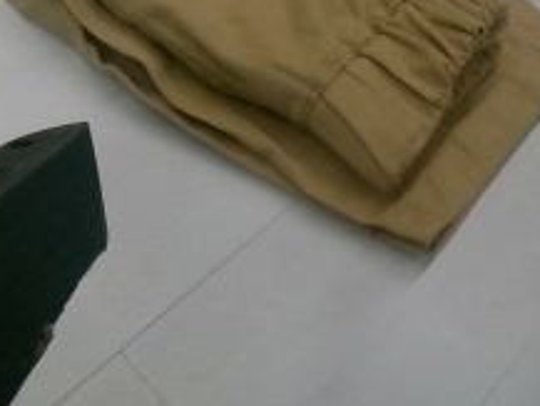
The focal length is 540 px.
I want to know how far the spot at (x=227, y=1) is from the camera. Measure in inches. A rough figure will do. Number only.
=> 8
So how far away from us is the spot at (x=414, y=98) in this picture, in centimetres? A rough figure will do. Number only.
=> 18
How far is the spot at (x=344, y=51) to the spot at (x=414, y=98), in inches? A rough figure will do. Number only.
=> 1
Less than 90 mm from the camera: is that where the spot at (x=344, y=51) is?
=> No.
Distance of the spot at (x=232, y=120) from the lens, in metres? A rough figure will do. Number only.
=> 0.20
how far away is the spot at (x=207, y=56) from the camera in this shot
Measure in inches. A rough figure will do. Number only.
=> 8
